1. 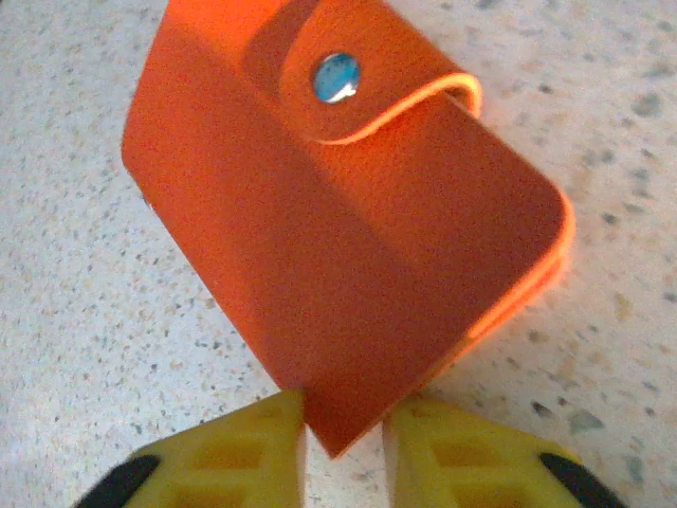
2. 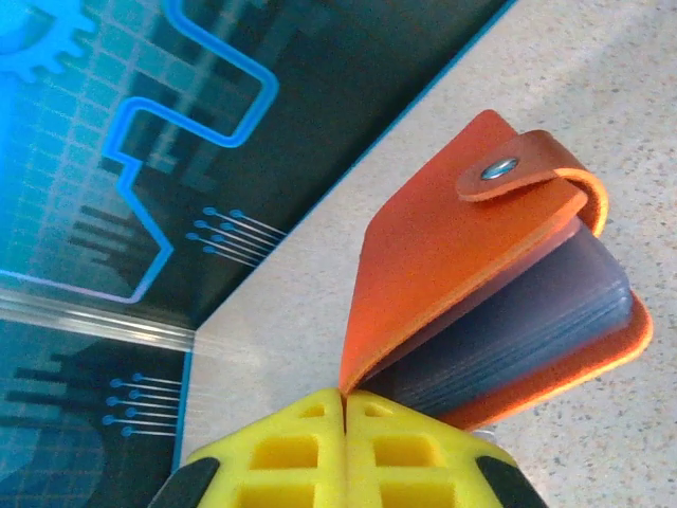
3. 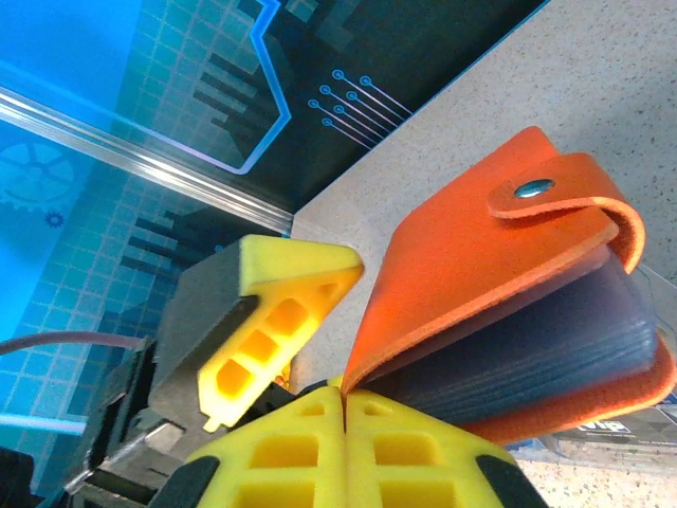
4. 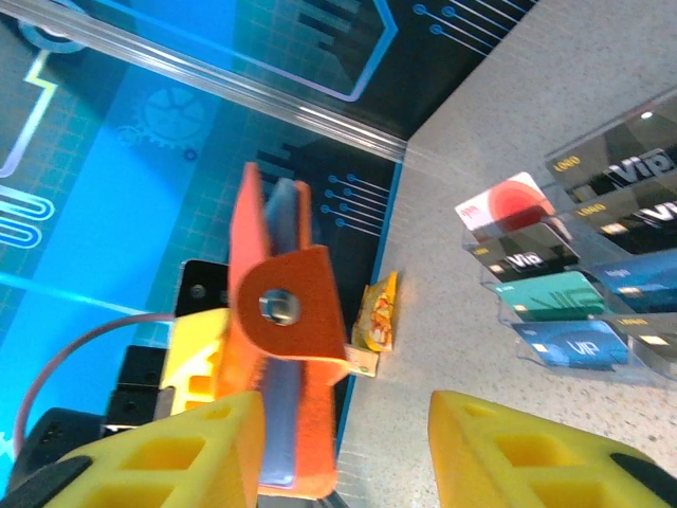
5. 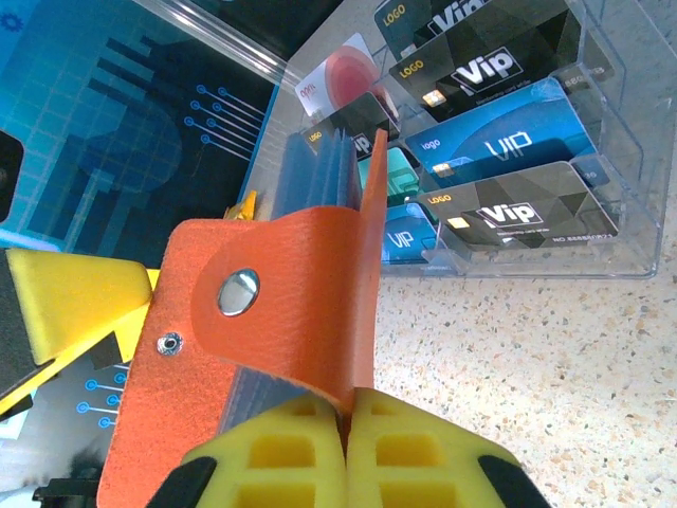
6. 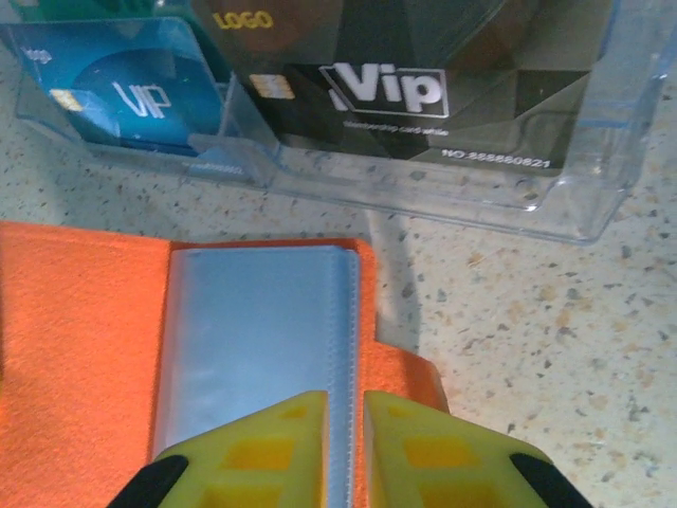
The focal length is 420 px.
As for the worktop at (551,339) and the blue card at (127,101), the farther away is the blue card.
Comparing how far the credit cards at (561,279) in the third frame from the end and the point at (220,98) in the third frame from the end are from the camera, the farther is the point at (220,98) in the third frame from the end.
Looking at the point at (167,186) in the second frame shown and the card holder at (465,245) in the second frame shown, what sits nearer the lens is the card holder at (465,245) in the second frame shown.
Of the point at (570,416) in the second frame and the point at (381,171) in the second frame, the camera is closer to the point at (570,416) in the second frame.
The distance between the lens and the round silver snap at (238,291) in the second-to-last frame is 8 cm.
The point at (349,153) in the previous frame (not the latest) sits 10 cm from the camera.
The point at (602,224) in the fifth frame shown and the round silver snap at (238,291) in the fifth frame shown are 16 cm apart.
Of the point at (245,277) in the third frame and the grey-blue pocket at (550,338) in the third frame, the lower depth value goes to the grey-blue pocket at (550,338) in the third frame.
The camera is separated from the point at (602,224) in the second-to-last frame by 18 cm.
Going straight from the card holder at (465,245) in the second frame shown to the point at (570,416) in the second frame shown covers 24 cm.
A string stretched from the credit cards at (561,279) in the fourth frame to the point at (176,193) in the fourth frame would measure 75 cm.
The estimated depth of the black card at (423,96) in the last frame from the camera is 10 cm.
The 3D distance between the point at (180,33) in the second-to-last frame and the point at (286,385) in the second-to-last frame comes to 91 cm.
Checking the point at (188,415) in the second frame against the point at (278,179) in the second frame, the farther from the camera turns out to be the point at (188,415) in the second frame.
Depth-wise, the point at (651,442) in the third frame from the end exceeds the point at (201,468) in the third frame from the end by 18 cm.
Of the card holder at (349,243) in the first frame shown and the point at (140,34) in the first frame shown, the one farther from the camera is the point at (140,34) in the first frame shown.
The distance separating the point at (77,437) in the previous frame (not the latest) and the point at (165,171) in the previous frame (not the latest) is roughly 48 cm.
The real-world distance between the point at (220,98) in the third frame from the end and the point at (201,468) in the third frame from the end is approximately 94 cm.
